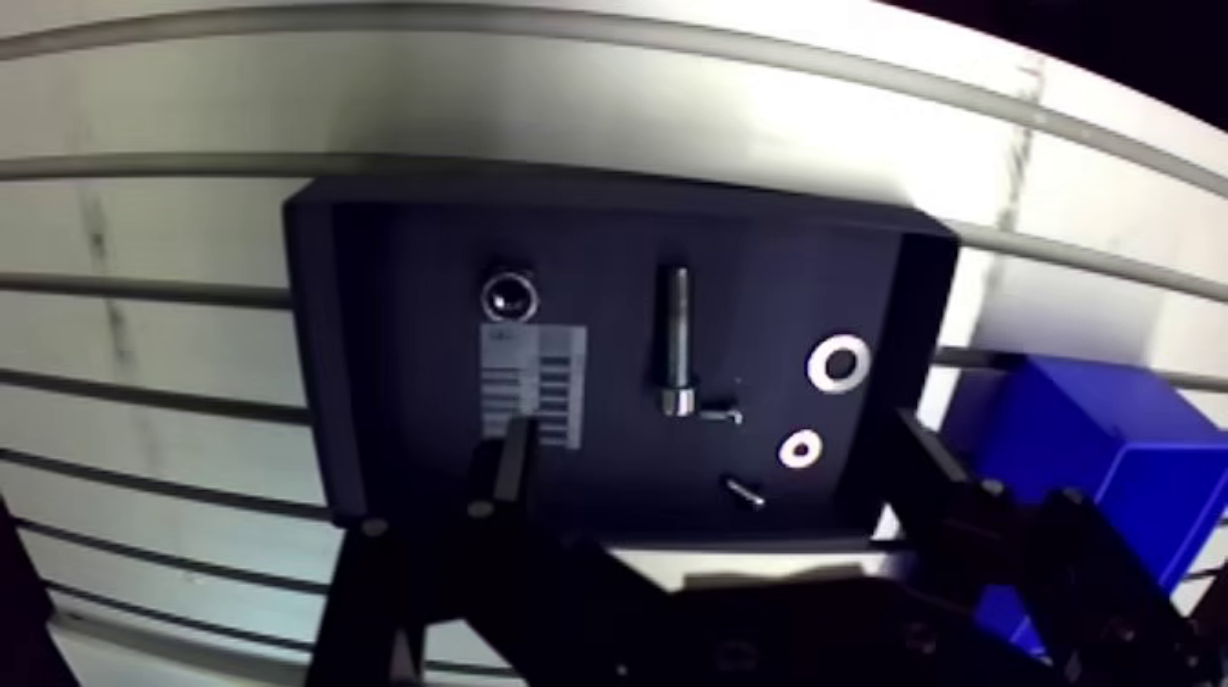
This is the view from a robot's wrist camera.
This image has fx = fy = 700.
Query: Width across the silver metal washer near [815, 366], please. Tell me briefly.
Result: Around 23 mm across.
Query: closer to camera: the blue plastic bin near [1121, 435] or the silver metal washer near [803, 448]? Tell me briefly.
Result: Closer: the blue plastic bin
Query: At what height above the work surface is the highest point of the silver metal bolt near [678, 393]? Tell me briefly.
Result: It reaches 21 mm.
